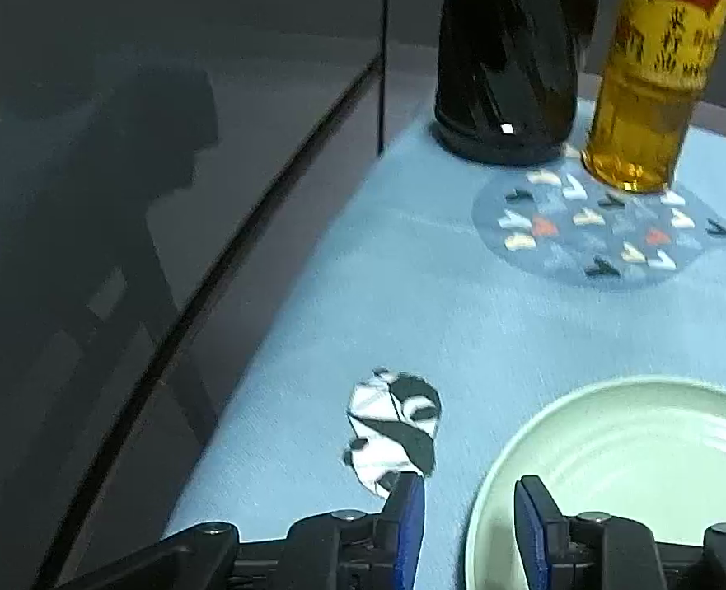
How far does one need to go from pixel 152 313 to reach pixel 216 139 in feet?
0.392

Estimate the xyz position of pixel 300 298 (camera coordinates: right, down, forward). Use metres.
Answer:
(-0.027, 0.001, 0.265)

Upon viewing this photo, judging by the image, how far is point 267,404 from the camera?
223 mm

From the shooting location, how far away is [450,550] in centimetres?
17.9

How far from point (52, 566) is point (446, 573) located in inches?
8.66

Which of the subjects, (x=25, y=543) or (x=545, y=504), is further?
(x=25, y=543)

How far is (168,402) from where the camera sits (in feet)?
1.248

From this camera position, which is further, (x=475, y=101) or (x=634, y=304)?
(x=475, y=101)

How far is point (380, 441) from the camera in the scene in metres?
0.210

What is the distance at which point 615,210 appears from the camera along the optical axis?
0.996 ft

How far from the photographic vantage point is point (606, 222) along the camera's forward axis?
0.296 metres

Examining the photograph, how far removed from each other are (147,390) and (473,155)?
0.764 ft

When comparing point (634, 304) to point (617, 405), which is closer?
point (617, 405)

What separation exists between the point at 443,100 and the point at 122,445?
0.871ft

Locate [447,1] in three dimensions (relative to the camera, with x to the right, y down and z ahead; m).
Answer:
(0.038, -0.152, 0.291)

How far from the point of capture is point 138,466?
0.348 m

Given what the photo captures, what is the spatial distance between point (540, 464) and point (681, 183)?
0.738 feet

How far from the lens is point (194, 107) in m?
0.354

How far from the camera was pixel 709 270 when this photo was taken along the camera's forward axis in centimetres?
26.9

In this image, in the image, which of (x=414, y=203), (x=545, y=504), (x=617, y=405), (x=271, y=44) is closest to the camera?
(x=545, y=504)

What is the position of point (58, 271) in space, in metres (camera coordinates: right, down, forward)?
(-0.146, -0.013, 0.269)

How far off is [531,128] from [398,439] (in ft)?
0.623

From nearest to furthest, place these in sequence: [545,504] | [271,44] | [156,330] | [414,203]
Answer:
[545,504] < [414,203] < [156,330] < [271,44]
